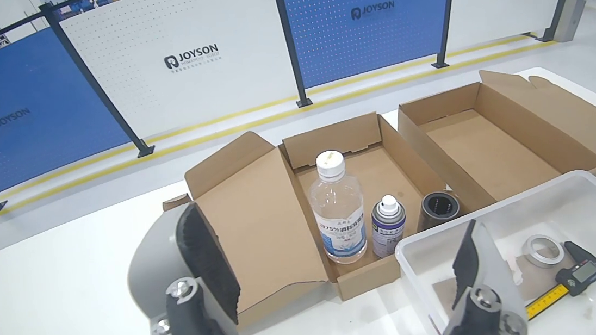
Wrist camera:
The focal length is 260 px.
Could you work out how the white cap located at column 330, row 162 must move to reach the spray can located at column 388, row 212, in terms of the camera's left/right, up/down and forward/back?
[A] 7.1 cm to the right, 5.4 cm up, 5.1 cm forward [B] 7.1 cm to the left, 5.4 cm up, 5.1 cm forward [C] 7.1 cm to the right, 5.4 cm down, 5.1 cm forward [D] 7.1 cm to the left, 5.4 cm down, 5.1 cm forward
C
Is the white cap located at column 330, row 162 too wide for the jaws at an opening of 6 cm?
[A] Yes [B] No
B
